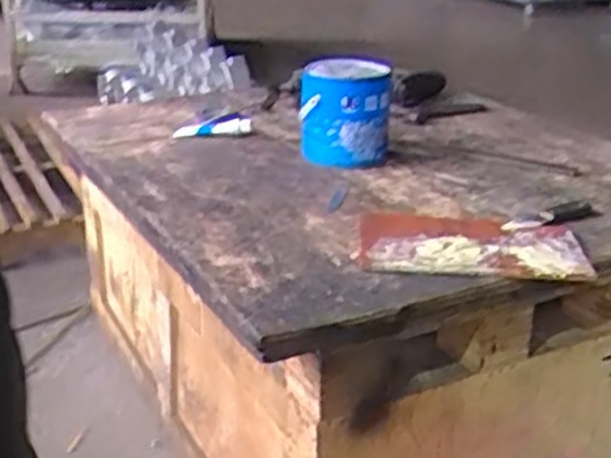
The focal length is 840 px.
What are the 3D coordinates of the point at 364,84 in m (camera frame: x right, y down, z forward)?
(0.104, -0.255, 1.480)

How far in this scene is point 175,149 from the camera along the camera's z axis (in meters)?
1.570

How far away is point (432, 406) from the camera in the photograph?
1114 millimetres

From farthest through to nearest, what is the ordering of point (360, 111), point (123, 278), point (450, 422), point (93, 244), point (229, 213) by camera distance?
point (93, 244) > point (123, 278) > point (360, 111) > point (229, 213) > point (450, 422)

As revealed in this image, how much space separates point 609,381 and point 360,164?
22.06 inches

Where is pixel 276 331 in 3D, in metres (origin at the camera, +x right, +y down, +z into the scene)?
(-0.033, 0.116, 0.947)

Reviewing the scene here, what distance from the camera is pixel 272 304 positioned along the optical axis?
39.93 inches

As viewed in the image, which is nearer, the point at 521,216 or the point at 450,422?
the point at 450,422

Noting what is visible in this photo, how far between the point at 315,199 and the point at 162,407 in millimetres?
538

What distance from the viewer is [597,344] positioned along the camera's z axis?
4.198 feet

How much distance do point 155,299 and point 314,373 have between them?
0.606 metres

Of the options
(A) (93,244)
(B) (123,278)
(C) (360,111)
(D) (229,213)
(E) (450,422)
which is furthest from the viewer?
(A) (93,244)

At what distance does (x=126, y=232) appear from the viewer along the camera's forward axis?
1.654 meters

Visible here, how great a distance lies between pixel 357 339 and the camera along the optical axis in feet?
3.143

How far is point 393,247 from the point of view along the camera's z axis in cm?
117.4

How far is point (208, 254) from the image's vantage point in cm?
113.1

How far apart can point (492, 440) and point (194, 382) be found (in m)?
0.516

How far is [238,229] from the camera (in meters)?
1.217

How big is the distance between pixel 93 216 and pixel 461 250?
99.3 centimetres

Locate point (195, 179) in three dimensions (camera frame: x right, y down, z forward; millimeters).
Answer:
(-189, -84, 1433)

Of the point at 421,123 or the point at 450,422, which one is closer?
the point at 450,422

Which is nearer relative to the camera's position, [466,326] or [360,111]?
[466,326]

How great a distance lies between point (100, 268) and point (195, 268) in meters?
0.854
